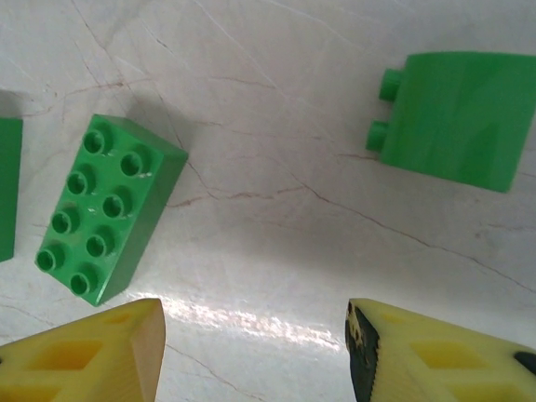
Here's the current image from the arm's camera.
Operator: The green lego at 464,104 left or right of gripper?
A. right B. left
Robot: A. right
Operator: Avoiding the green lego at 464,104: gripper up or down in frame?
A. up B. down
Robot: B. down
